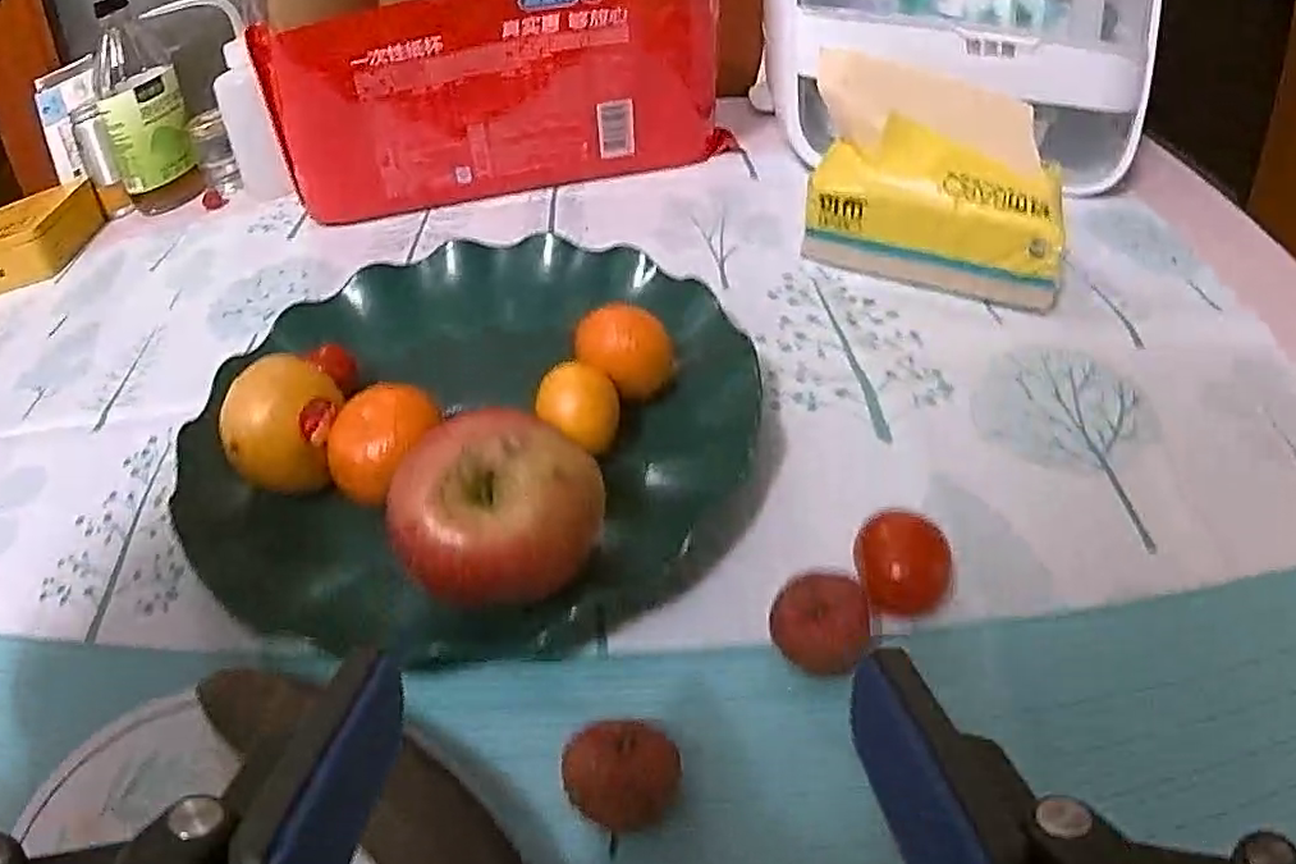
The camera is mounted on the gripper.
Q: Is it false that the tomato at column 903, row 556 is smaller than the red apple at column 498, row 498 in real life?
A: no
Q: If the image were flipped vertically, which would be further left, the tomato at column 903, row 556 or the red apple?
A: the red apple
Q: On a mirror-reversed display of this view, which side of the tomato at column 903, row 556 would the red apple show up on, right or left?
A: right
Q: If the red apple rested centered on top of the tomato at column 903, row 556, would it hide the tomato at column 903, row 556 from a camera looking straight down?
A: yes
